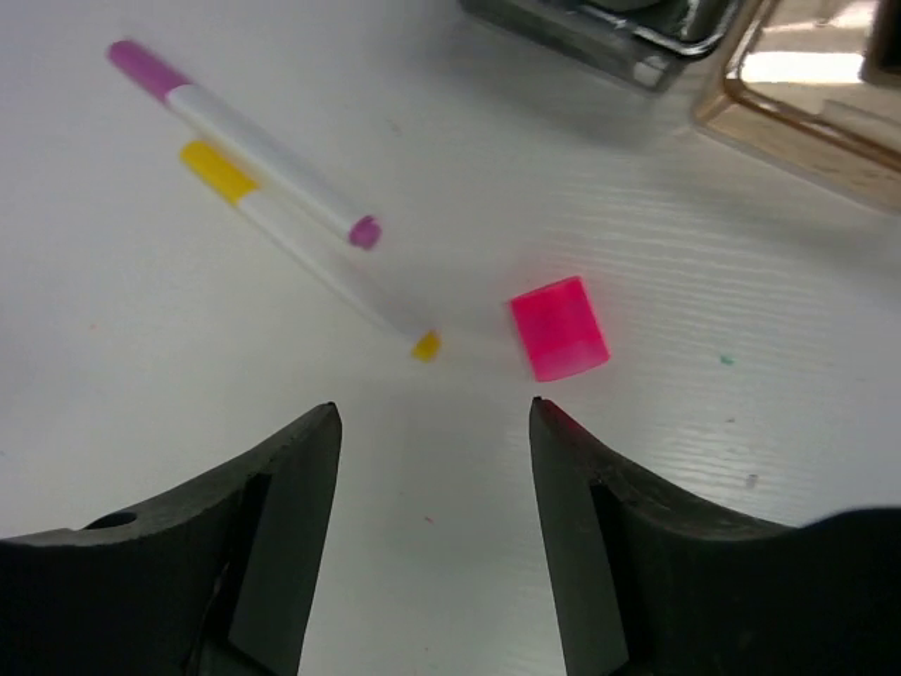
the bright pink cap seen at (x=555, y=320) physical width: 0.026 m.
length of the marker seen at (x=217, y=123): 0.129 m.
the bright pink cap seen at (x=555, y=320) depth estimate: 0.192 m.
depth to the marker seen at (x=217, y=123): 0.207 m.
